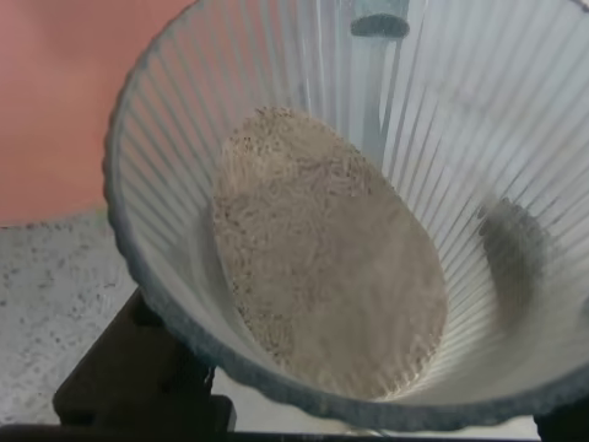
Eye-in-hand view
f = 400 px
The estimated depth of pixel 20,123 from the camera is 130 mm.
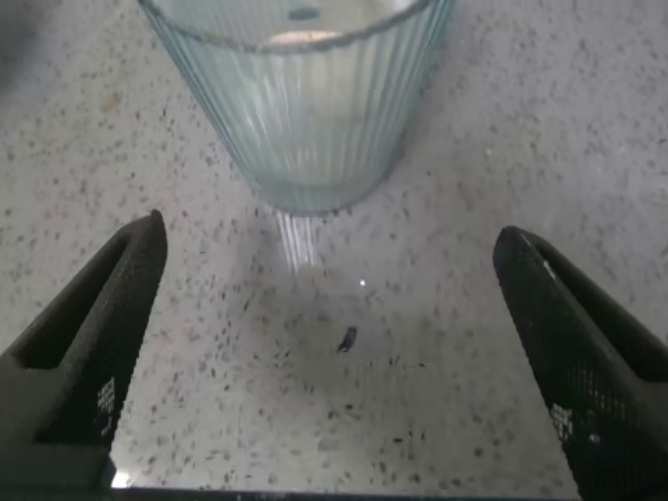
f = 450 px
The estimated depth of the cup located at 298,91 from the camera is 103 mm.
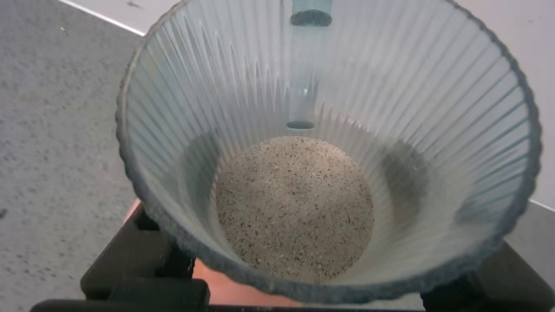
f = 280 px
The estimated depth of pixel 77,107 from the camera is 304 mm.
